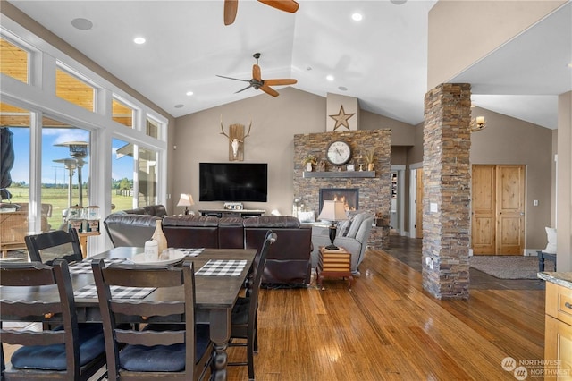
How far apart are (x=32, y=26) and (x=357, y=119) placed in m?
6.51

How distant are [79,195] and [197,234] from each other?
2.17m

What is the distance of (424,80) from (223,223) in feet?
15.2

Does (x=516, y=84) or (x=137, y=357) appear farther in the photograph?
(x=516, y=84)

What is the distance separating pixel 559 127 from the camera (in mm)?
3869

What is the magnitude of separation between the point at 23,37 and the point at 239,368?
414 cm

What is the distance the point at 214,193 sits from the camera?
8141 millimetres

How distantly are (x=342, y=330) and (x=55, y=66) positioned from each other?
4.70 m

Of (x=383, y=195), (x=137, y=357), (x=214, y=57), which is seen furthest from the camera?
(x=383, y=195)

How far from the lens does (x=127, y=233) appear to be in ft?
13.2

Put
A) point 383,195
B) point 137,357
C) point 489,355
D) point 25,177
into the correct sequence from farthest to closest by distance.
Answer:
point 383,195
point 25,177
point 489,355
point 137,357

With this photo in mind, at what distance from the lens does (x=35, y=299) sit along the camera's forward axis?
143 cm

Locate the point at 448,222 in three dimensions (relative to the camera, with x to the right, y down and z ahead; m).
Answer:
(2.03, 0.40, 3.67)

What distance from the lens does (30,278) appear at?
4.28 feet

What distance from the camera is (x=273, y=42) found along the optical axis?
5512 millimetres

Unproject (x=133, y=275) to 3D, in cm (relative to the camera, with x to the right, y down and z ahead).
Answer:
(-67, 37, 129)

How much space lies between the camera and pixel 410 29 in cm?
420

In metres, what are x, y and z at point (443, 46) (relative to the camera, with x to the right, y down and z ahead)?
(1.98, -1.81, 3.68)

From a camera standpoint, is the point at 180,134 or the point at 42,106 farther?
the point at 180,134

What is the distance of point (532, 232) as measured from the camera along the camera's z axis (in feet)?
20.8

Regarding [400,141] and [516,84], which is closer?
[516,84]

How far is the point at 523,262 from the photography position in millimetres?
5645

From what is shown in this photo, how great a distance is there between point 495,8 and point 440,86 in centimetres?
103
